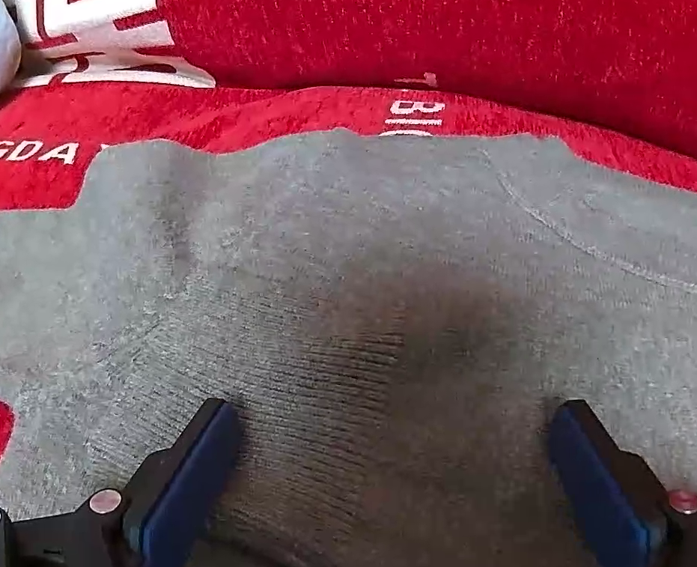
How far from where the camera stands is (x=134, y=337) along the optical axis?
0.138 meters

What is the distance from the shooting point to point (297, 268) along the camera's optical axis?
158mm

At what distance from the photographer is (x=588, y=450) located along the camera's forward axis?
0.086m

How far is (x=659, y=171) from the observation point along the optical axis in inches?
8.48

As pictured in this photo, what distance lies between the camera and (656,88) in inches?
7.77

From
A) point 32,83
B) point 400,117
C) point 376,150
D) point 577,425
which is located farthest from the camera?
point 32,83

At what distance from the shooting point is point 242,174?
203 mm

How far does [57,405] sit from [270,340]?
0.074 metres

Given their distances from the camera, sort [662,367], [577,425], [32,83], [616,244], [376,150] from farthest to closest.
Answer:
[32,83] > [376,150] > [616,244] > [662,367] > [577,425]

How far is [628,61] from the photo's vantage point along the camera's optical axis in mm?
194

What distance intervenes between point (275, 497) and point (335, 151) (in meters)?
0.152

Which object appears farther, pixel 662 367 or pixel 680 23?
pixel 680 23

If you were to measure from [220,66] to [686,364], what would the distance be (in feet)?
1.140

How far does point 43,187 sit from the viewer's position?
0.823ft

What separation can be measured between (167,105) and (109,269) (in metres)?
0.224

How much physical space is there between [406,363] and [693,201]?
17.8 cm

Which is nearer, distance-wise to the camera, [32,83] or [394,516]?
[394,516]

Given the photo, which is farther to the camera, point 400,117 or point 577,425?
point 400,117

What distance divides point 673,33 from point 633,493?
0.751ft

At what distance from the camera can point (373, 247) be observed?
0.163 m

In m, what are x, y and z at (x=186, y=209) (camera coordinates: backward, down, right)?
(-0.183, -0.031, -0.068)

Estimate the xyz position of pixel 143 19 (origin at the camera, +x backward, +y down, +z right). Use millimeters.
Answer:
(-283, -198, -161)

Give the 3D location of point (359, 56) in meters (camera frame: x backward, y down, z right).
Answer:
(-0.273, -0.147, 0.005)
